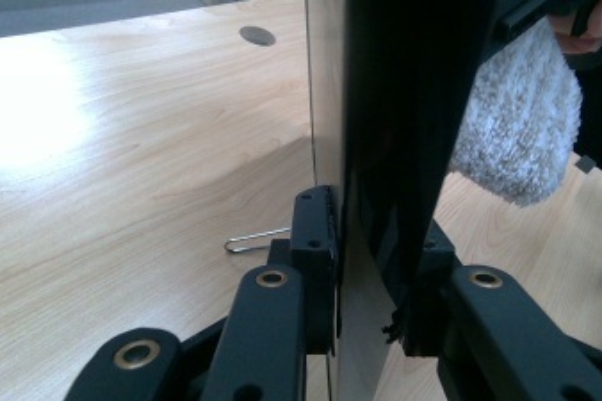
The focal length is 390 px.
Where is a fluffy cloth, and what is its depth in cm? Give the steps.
Pixel: (519, 130)
Opposite edges: (498, 192), (551, 31)
Apparent size = sqrt((551 - 498)**2 + (192 - 31)**2) = 169 px
Physical size ~ 6.6 cm
Distance = focal length * physical size / apparent size = 390 * 6.6 / 169 = 15.2 cm
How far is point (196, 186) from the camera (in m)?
0.324
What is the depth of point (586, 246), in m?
0.426
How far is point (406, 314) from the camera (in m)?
0.081
